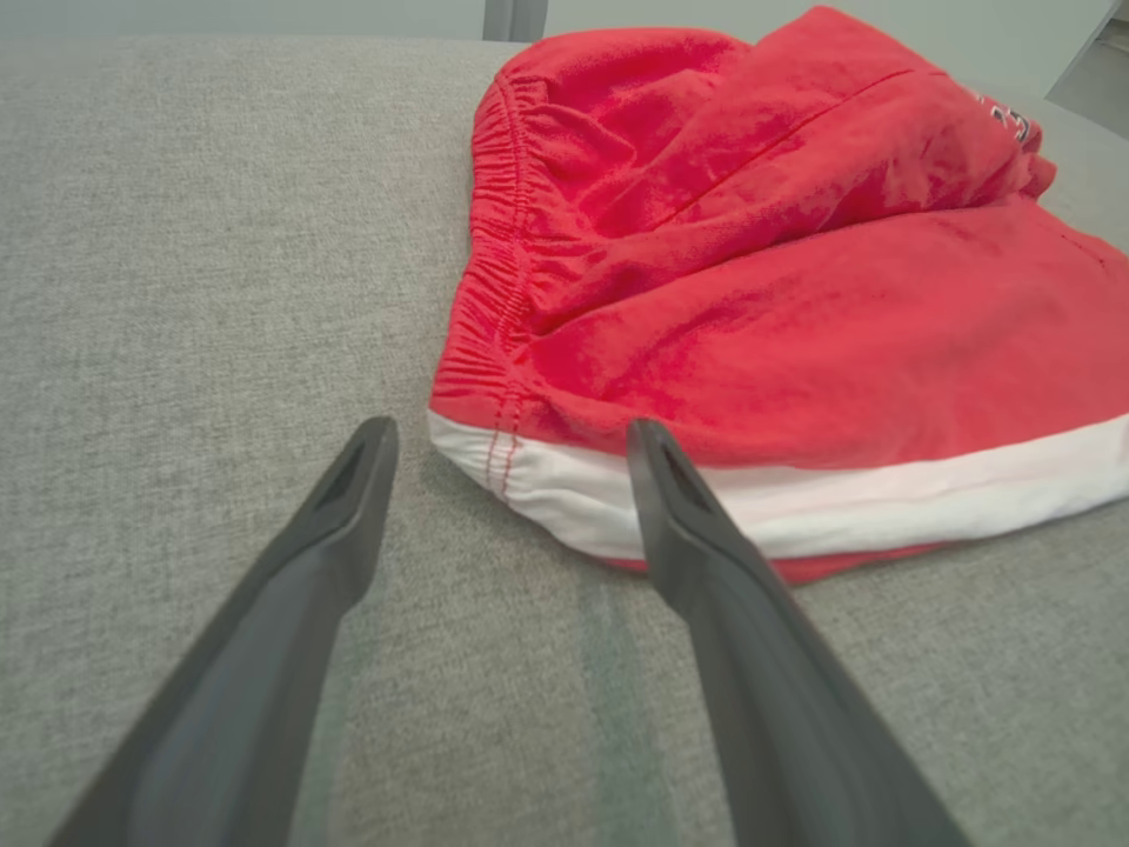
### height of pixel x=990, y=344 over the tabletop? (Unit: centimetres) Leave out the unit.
1.6

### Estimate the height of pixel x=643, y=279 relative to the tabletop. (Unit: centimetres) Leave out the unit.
2.6

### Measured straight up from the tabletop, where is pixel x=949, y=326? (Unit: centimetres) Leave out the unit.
2.2

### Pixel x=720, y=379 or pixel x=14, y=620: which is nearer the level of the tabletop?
pixel x=14, y=620

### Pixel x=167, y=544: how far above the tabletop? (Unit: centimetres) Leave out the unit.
0.0

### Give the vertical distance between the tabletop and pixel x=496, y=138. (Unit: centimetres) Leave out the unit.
1.7

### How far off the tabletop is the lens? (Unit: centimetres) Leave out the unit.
11.4

